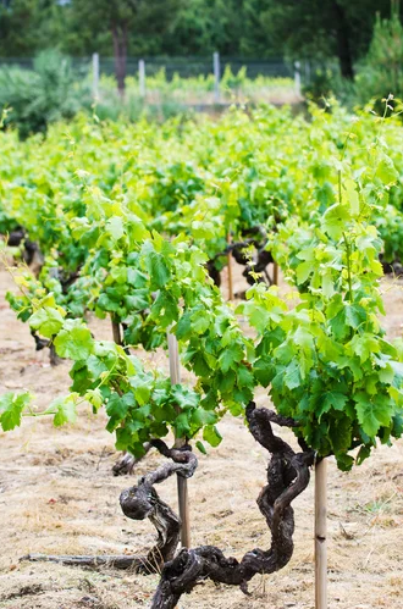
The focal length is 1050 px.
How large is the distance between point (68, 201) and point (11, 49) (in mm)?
35681

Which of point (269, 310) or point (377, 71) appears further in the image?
point (377, 71)

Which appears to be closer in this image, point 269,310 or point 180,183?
point 269,310

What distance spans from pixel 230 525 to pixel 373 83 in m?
18.7

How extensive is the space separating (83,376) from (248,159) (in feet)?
18.2

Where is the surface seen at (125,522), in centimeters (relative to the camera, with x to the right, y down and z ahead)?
(-39, 113, 543)

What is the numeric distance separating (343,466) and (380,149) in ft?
3.78

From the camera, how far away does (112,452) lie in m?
6.59

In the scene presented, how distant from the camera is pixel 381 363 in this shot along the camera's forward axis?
11.5 ft

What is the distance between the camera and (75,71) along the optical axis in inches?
1232

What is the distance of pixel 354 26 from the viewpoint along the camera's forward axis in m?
31.4

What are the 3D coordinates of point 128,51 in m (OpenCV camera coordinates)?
(-2.97, -10.32, 43.18)

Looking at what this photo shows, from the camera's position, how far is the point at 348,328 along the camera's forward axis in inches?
141

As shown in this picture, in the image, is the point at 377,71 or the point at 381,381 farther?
the point at 377,71

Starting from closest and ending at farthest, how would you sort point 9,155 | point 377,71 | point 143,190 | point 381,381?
point 381,381 → point 143,190 → point 9,155 → point 377,71

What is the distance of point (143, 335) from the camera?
16.7 feet

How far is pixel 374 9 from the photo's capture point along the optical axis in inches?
1168

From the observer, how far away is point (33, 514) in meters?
5.47

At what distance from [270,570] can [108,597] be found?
2.81 feet

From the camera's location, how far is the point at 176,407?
4.15 m

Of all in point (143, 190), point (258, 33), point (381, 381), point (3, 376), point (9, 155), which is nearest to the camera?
point (381, 381)

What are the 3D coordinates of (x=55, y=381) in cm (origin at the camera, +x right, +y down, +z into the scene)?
(-113, 60, 816)

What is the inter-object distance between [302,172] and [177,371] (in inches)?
201
